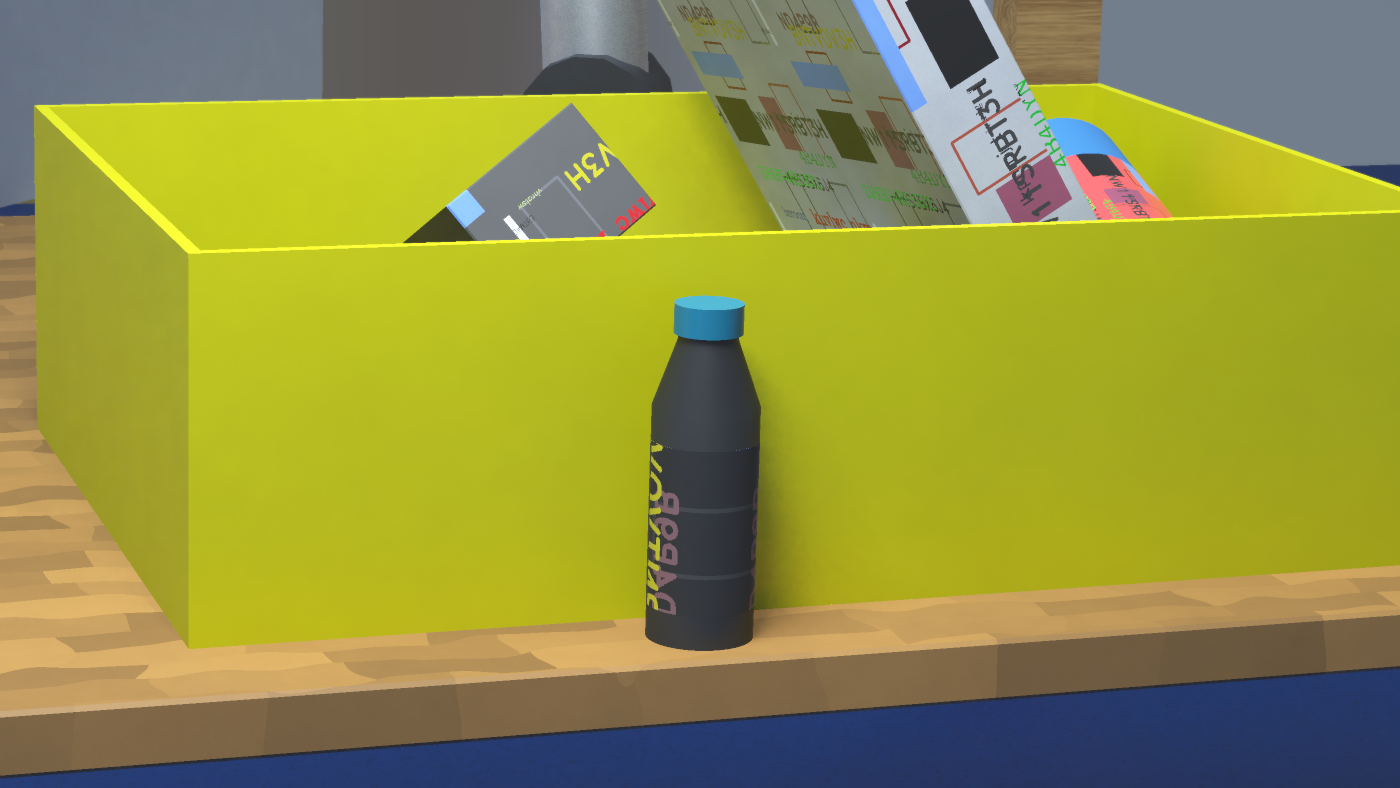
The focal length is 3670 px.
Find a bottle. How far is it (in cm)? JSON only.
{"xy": [703, 484], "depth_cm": 155.1}
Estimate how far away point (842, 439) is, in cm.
162.5
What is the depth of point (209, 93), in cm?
665.0
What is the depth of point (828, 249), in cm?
160.2
